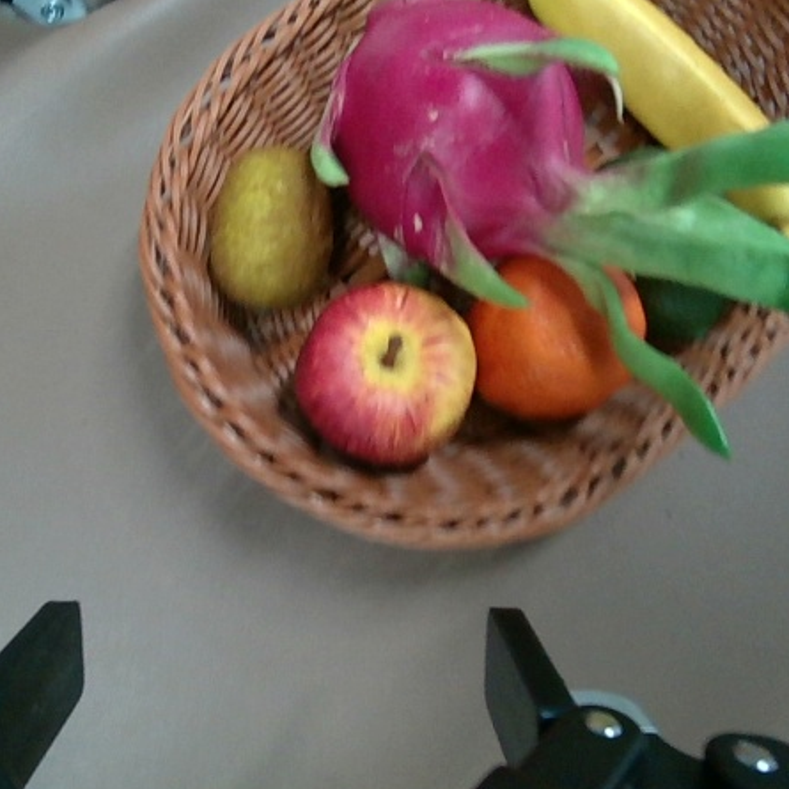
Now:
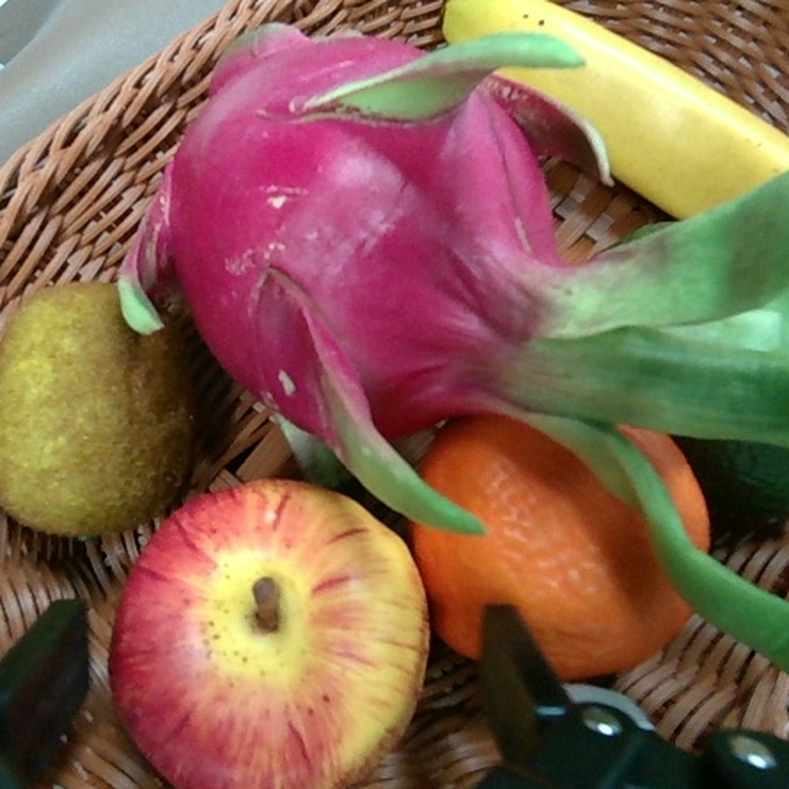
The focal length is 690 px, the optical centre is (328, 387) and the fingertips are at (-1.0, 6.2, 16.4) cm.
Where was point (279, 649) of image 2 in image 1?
[402, 373]
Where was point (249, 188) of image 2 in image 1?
[416, 104]
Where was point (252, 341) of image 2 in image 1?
[401, 196]
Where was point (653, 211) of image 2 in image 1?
[645, 135]
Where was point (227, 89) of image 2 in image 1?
[387, 25]
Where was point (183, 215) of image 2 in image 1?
[359, 111]
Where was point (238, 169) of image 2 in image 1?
[409, 91]
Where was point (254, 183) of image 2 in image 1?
[419, 101]
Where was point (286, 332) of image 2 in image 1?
[425, 193]
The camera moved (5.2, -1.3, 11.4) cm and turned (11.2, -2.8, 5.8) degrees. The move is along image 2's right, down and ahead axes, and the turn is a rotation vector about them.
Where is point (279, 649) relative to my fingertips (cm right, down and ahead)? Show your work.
In image 1: (402, 373)
Lens distortion: small
With the camera's turn undone = (402, 373) rotated by (-11.2, 2.8, -5.8) degrees = (443, 500)
Parallax in x = 443 - 279 = 164 px
Pixels from centre = 443 - 328 = 115 px
Depth = (focal length * move right - pixels from centre * move ahead) / parallax = (690 * 5.2 - 115 * 11.4) / 164 = (3588 - 1311) / 164 = 2277 / 164 = 13.9 cm
Right of the camera = (x - centre x) * depth / focal length = (279 - 328) * 13.9 / 690 = -1.0 cm
Down from the camera = (y - centre y) * depth / focal length = (649 - 387) * 13.9 / 690 = 5.3 cm
Offset = (right, down, depth) - fingertips = (-1.0, 5.3, 13.9) - (-1.0, 6.2, 16.4) = (0.0, -0.9, -2.5) cm
Would the fingertips close on that exact spot? maybe
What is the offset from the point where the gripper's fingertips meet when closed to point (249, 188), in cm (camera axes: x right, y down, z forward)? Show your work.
In image 1: (416, 104)
Lens distortion: small
With the camera's turn undone = (416, 104) rotated by (-11.2, 2.8, -5.8) degrees = (423, 242)
Parallax in x = 423 - 249 = 174 px
Pixels from centre = 423 - 328 = 95 px
Depth = (focal length * move right - pixels from centre * move ahead) / parallax = (690 * 5.2 - 95 * 11.4) / 174 = (3588 - 1083) / 174 = 2505 / 174 = 14.4 cm
Right of the camera = (x - centre x) * depth / focal length = (249 - 328) * 14.4 / 690 = -1.6 cm
Down from the camera = (y - centre y) * depth / focal length = (188 - 387) * 14.4 / 690 = -4.2 cm
Offset = (right, down, depth) - fingertips = (-1.6, -4.2, 14.4) - (-1.0, 6.2, 16.4) = (-0.6, -10.4, -2.0) cm
Would the fingertips close on that exact spot? no
